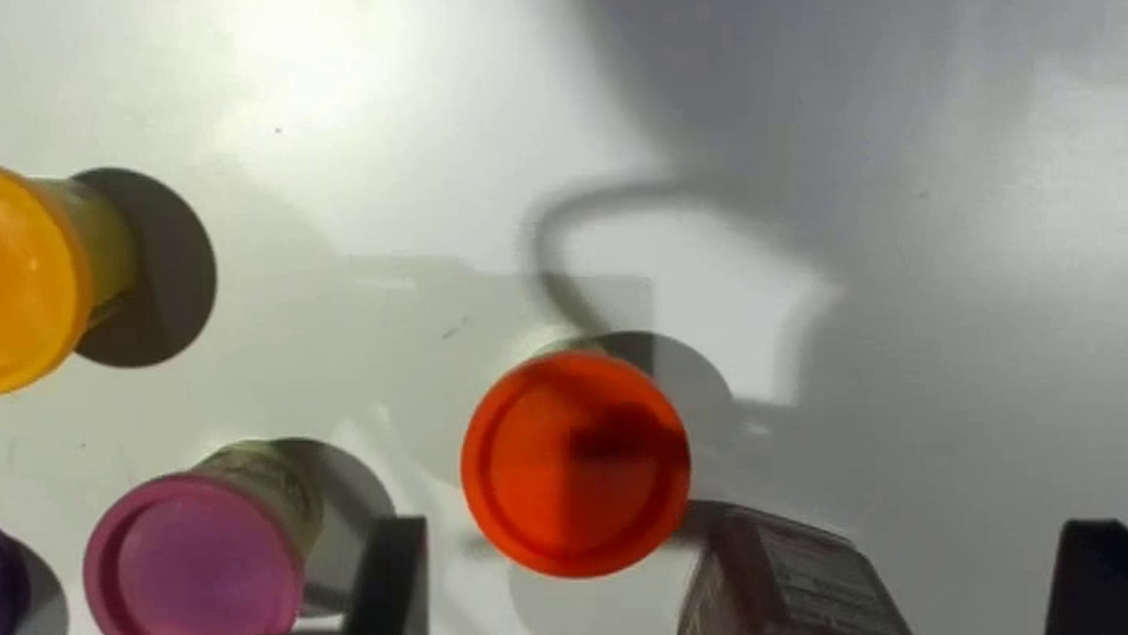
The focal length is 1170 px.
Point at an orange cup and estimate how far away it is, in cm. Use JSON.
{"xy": [578, 441], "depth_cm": 25.8}
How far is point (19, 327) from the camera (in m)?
0.261
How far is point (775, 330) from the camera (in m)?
0.301
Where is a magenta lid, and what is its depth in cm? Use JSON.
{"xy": [190, 568], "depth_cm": 27.3}
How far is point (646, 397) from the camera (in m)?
0.254
